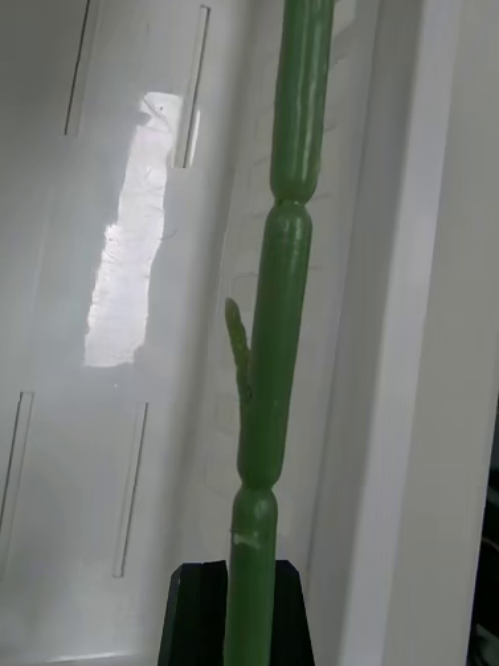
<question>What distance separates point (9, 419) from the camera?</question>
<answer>About 19.6 centimetres.</answer>
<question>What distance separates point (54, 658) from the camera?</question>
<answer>About 20.4 centimetres.</answer>
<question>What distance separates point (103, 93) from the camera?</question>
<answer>About 20.8 centimetres.</answer>
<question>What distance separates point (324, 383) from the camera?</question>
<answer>About 16.3 centimetres.</answer>
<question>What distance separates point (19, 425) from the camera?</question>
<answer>About 19.8 centimetres.</answer>
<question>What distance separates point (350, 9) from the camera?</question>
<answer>About 17.4 centimetres.</answer>
